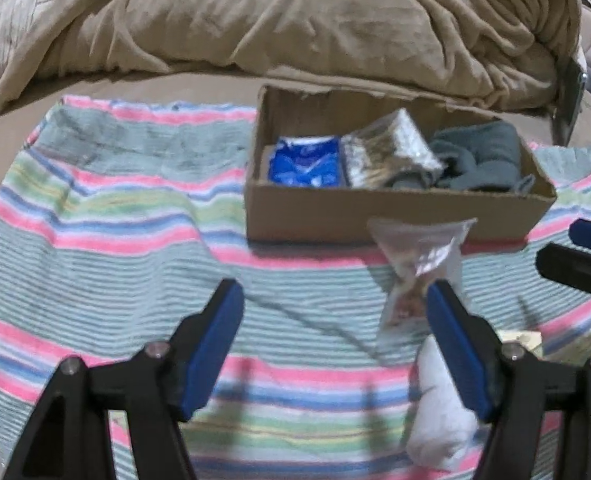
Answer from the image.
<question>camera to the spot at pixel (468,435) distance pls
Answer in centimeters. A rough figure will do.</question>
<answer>~13 centimetres</answer>
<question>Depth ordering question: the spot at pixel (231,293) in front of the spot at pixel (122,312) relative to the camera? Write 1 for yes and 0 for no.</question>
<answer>1</answer>
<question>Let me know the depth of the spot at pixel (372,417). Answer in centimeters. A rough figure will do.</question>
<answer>~18 centimetres</answer>
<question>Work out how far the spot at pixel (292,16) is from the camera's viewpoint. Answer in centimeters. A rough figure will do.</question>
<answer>~38 centimetres</answer>
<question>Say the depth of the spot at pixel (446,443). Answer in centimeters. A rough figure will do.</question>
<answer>~13 centimetres</answer>
